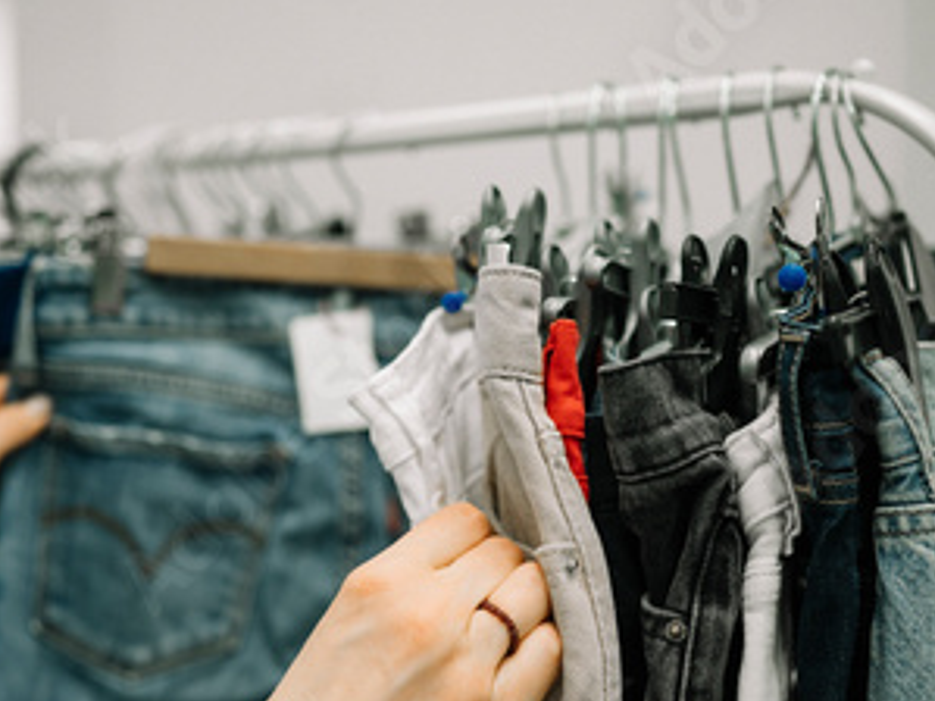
What distance separates the red garment at (567, 392) from the hanging tag at (333, 367)? Measure in centimeters. No need to be exact. Format: JSON

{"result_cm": 29}

The black hanger at (892, 317) is how far from the camera? Measure in centimeters. No need to be exact. Format: JSON

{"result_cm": 58}

Depth to the red garment, please. Measure in centimeters. No need to be exact. Format: JSON

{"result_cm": 60}

Range to the wire hanger at (673, 148)? Measure in centimeters. No need to be exact. Format: JSON

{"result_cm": 72}

What's the distance from my viewpoint to the hanging tag at (333, 367)? Measure in centimeters. No need to be exact. Format: JSON

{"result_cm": 86}

Would you say the spot at pixel (648, 508) lies more than 100cm from where the camera is? Format: JSON

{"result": false}

